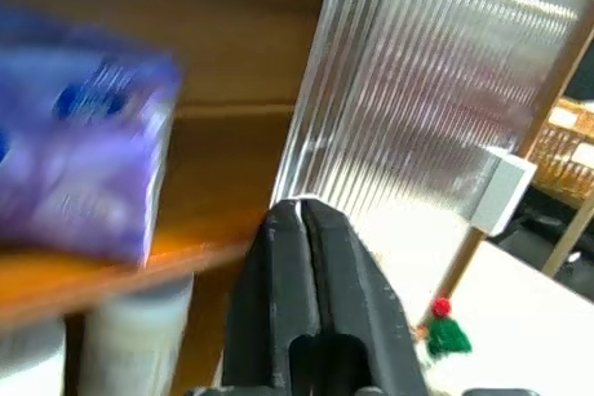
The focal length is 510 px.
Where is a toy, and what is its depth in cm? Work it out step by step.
Pixel: (443, 333)
Opposite edges: (427, 338), (457, 323)
Apparent span = sqrt((457 - 427)^2 + (338 - 323)^2) = 34 px
True span ≈ 2.2 cm
Depth = focal length * true span / apparent span = 510 * 2.2 / 34 = 33.0 cm
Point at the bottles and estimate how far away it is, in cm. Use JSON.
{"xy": [131, 343], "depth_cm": 24.8}
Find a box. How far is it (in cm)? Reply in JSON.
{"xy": [8, 152], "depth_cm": 15.3}
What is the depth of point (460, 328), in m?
0.330
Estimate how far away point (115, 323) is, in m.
0.250
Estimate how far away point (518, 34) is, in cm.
27.4
